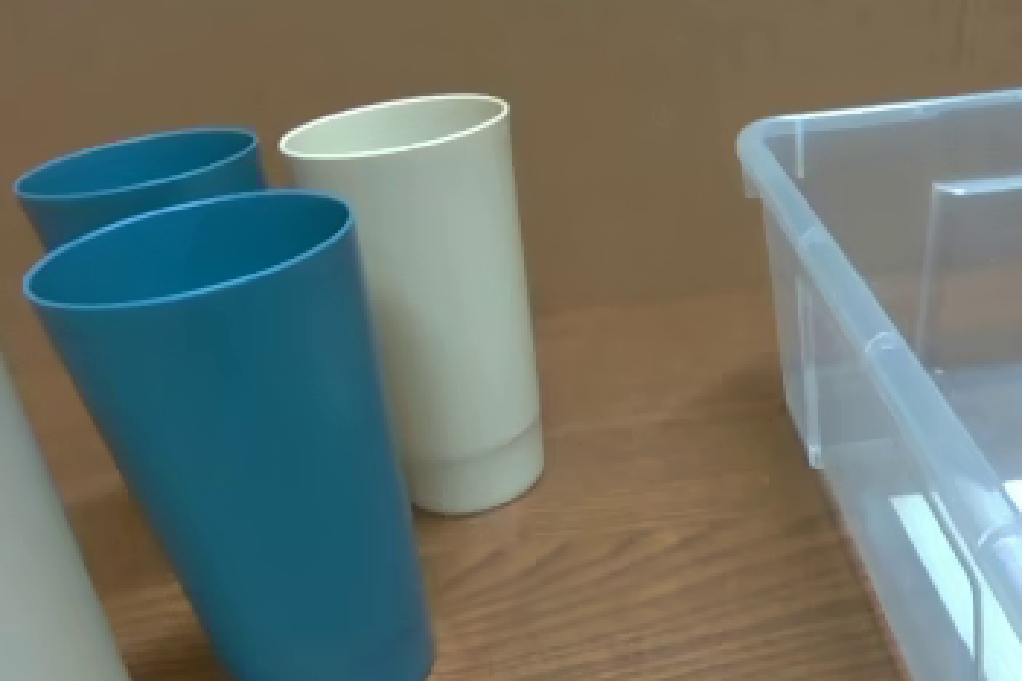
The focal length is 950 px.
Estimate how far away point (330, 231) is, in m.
0.290
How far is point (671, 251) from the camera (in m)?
0.612
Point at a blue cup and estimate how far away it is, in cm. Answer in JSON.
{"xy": [205, 312], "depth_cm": 23.3}
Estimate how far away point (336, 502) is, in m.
0.279
